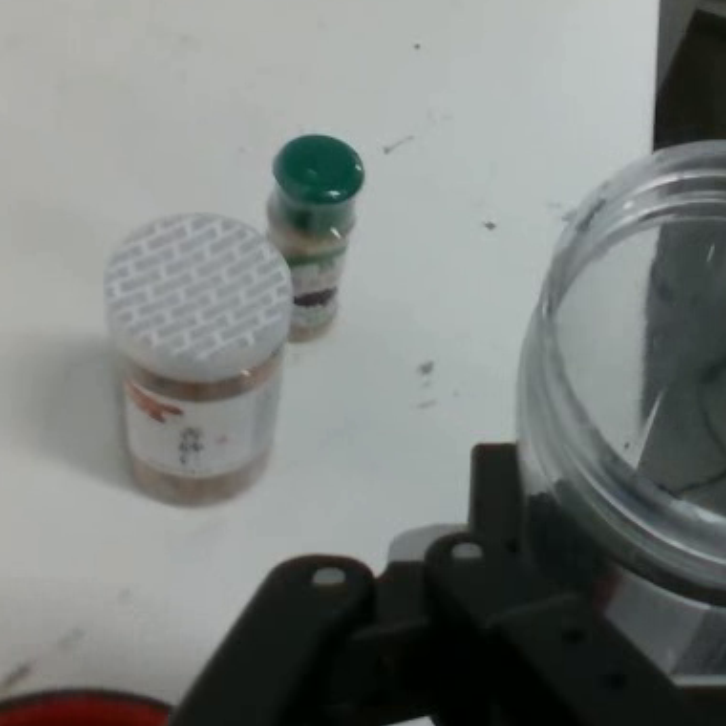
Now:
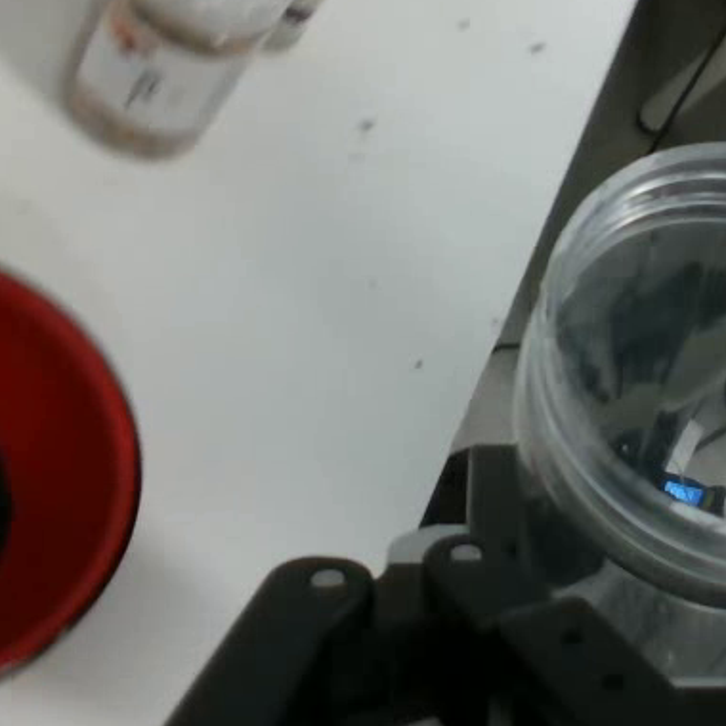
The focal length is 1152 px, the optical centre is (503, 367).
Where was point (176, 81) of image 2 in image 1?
[215, 427]
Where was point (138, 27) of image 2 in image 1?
[159, 395]
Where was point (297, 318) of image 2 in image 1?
hidden
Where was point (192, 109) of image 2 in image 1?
[244, 441]
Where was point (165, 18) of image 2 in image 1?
[177, 378]
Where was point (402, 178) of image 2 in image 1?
[482, 404]
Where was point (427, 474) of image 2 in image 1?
hidden
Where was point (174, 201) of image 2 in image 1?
[267, 526]
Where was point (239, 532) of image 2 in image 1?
out of view
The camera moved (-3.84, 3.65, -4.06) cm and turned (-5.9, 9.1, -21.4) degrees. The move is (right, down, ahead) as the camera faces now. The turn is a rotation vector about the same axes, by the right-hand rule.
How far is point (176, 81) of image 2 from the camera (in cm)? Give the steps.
In image 1: (215, 427)
Lens distortion: small
With the camera's turn undone = (215, 427) rotated by (5.9, -9.1, 21.4) degrees = (33, 160)
Parallax in x = 33 - 176 = -143 px
Pixels from centre = 33 - 503 = -470 px
Depth = (focal length × move right - pixels from centre × move ahead) / parallax = (1152 × (-3.84) - (-470) × (-4.06)) / (-143) = (-4423.68 - 1908.2) / (-143) = -6331.88 / (-143) = 44.3 cm
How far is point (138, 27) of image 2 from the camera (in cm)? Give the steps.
In image 1: (159, 395)
Lens distortion: small
With the camera's turn undone = (159, 395) rotated by (5.9, -9.1, 21.4) degrees = (-14, 104)
Parallax in x = -14 - 138 = -152 px
Pixels from centre = -14 - 503 = -517 px
Depth = (focal length × move right - pixels from centre × move ahead) / parallax = (1152 × (-3.84) - (-517) × (-4.06)) / (-152) = (-4423.68 - 2099.02) / (-152) = -6522.7 / (-152) = 42.9 cm
